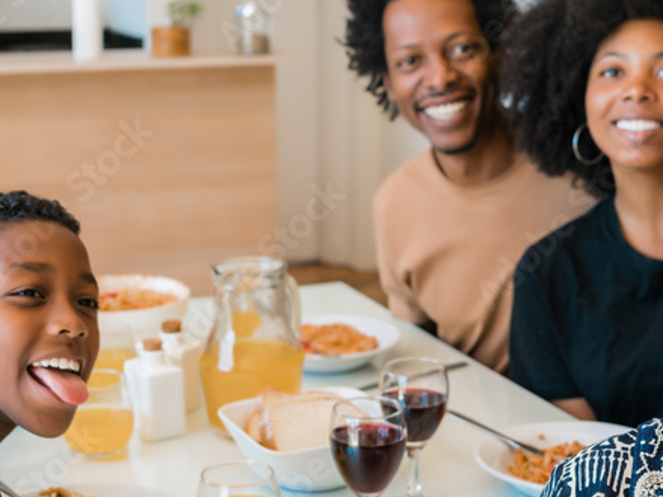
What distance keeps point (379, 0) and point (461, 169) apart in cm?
53

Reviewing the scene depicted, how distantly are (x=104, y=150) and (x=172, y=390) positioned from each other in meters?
2.99

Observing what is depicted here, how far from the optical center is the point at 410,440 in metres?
1.53

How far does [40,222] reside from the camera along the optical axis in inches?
54.4

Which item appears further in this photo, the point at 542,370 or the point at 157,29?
the point at 157,29

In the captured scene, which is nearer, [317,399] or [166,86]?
[317,399]

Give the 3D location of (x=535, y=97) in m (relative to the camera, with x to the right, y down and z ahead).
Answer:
(0.42, -0.31, 2.46)

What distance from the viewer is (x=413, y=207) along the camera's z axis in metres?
2.64

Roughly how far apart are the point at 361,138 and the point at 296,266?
0.70 metres

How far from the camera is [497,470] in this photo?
61.4 inches

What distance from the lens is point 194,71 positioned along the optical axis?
15.5ft

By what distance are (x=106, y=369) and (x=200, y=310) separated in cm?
65

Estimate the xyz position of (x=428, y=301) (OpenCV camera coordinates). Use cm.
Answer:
(21, 11, 260)

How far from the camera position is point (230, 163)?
16.0ft

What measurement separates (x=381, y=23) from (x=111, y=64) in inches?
71.2

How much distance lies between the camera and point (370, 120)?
577 centimetres

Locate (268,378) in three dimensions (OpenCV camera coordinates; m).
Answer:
(-0.09, 0.19, 1.80)

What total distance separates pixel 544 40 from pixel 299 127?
3463mm

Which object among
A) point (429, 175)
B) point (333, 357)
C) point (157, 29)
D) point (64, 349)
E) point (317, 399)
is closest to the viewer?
point (64, 349)

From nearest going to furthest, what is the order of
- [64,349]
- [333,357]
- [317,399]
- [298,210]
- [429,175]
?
[64,349], [317,399], [333,357], [429,175], [298,210]

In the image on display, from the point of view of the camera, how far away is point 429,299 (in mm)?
2598

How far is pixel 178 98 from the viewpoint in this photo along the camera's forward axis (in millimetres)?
4735
